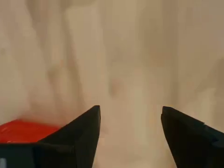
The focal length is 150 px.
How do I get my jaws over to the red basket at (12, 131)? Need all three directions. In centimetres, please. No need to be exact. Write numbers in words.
left: seventeen centimetres, down: nine centimetres, forward: nine centimetres
